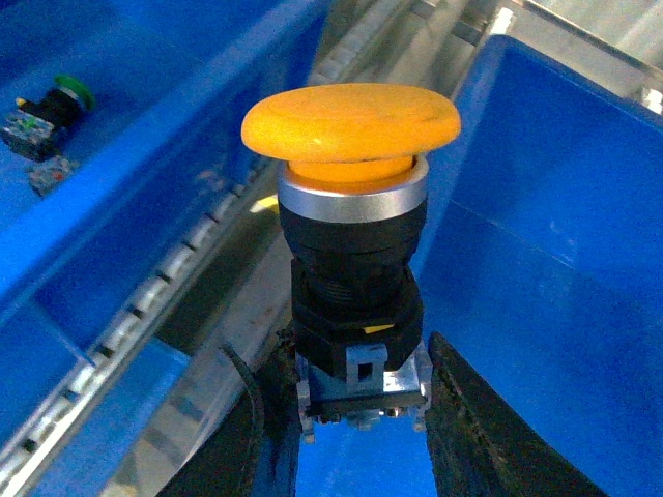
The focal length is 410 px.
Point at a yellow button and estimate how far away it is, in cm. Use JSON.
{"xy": [357, 132], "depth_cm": 6.4}
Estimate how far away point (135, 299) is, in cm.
34.0
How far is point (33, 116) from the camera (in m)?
0.362
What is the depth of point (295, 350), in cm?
8.6
